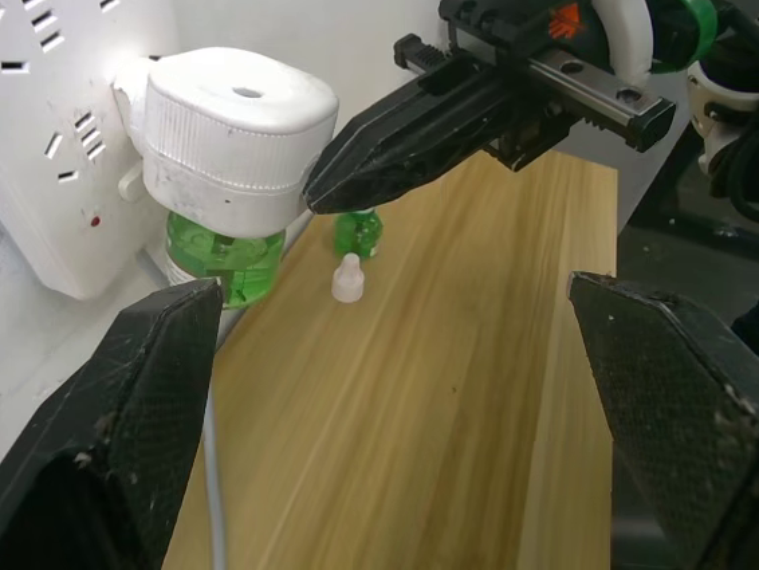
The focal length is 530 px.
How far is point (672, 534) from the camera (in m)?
0.070
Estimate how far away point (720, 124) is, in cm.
27.0
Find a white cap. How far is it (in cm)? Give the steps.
Pixel: (349, 280)
Edges: (347, 254), (347, 303)
Apparent span = 303 - 254 = 49 px
Actual span ~ 4.2 cm
Depth = focal length * actual span / apparent span = 530 * 4.2 / 49 = 45.4 cm
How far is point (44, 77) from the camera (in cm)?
15.0
